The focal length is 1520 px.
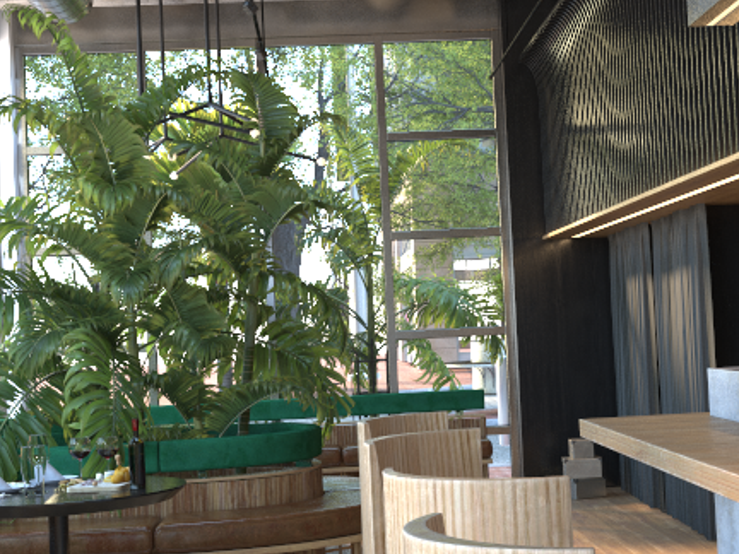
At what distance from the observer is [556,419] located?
12.2m

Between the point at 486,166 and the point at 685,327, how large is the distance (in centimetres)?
334

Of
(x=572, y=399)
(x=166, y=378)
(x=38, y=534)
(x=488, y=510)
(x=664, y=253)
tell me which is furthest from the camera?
(x=572, y=399)

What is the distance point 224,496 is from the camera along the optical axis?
8039 mm

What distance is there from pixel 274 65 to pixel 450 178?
1717 mm

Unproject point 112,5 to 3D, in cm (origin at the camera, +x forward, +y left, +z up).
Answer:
(1185, 200, 211)

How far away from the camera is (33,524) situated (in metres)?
7.81

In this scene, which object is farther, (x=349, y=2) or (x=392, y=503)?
(x=349, y=2)

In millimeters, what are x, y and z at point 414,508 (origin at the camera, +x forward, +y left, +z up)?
(2671, -81, -406)

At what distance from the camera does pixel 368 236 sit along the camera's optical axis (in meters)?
12.4

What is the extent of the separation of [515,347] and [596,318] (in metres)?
0.69

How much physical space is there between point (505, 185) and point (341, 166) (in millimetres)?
1356

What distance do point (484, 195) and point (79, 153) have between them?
4.54 metres

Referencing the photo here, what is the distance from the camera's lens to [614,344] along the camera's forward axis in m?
11.9

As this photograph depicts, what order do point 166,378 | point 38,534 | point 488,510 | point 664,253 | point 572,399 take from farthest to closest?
1. point 572,399
2. point 664,253
3. point 166,378
4. point 38,534
5. point 488,510

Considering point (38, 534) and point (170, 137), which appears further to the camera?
point (170, 137)

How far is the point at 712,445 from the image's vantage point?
3756 mm

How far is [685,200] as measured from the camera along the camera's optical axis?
8.72m

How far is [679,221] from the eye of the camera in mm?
9451

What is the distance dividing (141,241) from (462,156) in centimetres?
445

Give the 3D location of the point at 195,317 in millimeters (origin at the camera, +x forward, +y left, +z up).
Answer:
(8583, 972, -224)

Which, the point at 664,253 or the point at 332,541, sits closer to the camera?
the point at 332,541

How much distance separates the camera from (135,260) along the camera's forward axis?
28.5ft
